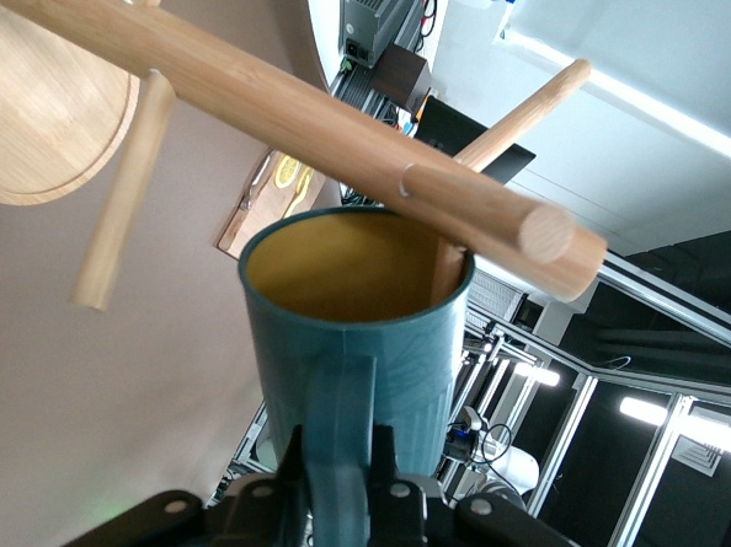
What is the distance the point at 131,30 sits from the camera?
16.0 cm

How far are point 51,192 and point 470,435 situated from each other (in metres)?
1.04

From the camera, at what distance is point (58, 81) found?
0.28 meters

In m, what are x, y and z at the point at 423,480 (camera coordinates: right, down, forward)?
(0.016, 0.057, 0.130)

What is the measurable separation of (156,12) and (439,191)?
0.376ft

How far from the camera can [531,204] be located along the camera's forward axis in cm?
14.5

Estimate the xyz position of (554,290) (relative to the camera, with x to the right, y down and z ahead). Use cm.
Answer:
(6.5, 0.6, 16.3)

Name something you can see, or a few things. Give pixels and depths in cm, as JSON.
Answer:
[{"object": "peg", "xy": [497, 129], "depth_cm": 21.2}]

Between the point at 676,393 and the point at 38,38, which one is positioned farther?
the point at 676,393

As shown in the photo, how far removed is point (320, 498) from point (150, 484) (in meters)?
0.99

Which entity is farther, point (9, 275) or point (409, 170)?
point (9, 275)

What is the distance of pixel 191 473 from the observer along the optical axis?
50.97 inches

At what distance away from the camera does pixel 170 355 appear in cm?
69.7

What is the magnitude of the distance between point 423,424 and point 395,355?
38 millimetres

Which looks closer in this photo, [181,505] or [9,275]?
[181,505]

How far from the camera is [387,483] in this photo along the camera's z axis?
0.12m

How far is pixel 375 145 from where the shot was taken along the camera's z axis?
15.9 cm

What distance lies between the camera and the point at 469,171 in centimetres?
16.1
